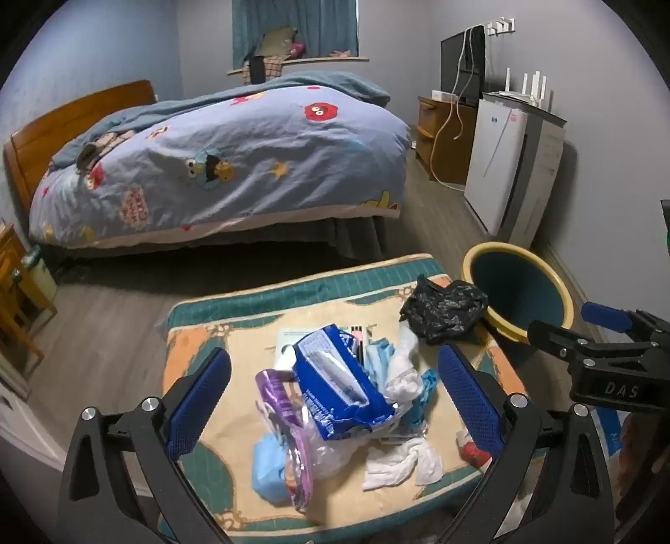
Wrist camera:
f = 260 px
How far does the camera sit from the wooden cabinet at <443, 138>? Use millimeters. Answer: 1201 millimeters from the camera.
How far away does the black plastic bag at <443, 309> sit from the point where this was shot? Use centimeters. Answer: 34.6 centimeters from the camera.
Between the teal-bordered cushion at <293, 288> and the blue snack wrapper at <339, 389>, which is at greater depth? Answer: It would be the teal-bordered cushion.
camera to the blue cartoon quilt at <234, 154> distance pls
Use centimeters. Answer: Estimated at 54.6 centimeters.
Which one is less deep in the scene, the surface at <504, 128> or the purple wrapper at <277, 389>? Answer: That's the purple wrapper at <277, 389>.
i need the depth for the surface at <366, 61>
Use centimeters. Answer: Roughly 211.4 centimeters.
